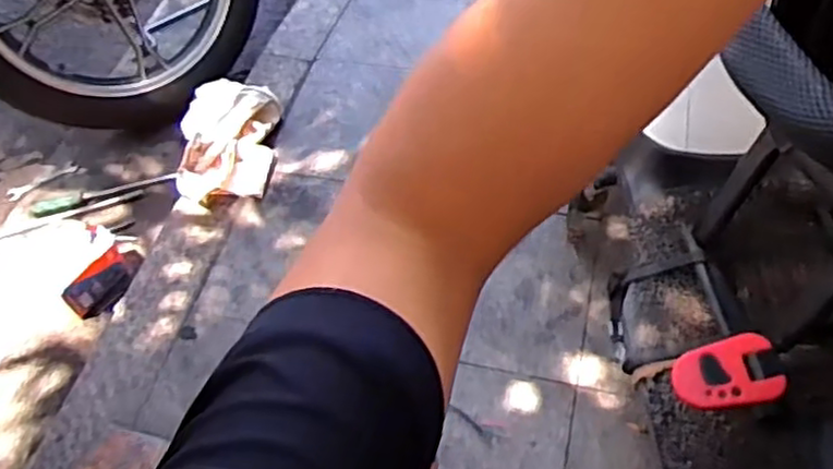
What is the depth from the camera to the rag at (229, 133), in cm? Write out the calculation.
Opposite edges: (226, 78), (226, 195)
True span parallel to the image plane ~ 20.8 cm
Apparent span = 195 - 78 = 117 px
Focal length ~ 760 px
Depth = focal length * true span / apparent span = 760 * 20.8 / 117 = 135.1 cm
